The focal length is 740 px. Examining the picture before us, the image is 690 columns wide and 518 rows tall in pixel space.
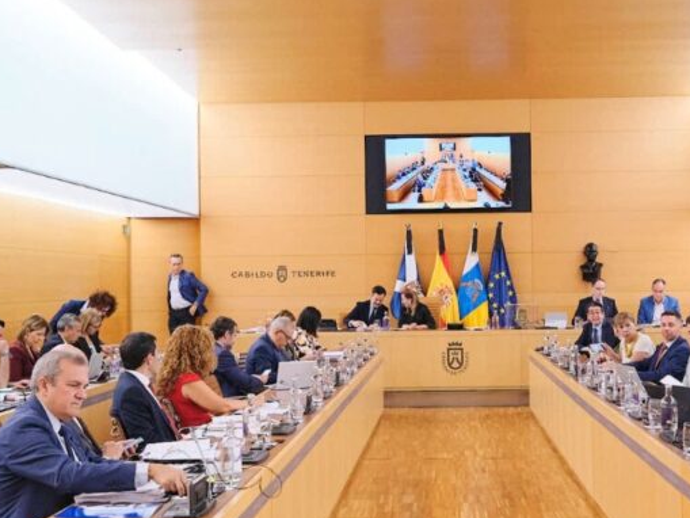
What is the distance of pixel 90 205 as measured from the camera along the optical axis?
10577 millimetres

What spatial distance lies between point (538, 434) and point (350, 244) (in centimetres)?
476

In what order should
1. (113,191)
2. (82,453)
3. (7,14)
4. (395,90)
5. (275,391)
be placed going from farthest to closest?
(395,90)
(113,191)
(7,14)
(275,391)
(82,453)

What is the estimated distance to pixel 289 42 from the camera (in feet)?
28.2

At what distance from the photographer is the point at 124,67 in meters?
9.56

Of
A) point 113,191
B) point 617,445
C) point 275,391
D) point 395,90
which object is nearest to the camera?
point 617,445

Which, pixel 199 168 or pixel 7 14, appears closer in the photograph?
pixel 7 14

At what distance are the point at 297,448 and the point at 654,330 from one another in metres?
6.96

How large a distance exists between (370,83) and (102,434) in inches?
228

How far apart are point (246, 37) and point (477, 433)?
5052 mm

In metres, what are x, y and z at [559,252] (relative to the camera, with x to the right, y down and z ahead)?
(3.30, -0.09, 11.08)

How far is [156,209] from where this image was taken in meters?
11.0

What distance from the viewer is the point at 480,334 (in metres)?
9.69

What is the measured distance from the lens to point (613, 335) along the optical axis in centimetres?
845

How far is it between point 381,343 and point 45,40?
5159 millimetres

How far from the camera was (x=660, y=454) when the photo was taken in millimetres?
3390

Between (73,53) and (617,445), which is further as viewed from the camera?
(73,53)

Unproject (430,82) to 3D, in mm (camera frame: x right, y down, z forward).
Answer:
(1201, -2433, 10207)

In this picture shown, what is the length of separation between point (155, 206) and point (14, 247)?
6.47 feet

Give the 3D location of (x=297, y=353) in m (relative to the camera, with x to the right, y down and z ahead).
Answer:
(-0.46, 0.96, 7.56)

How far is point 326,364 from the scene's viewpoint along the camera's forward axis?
6014mm

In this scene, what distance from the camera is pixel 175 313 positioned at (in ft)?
37.4
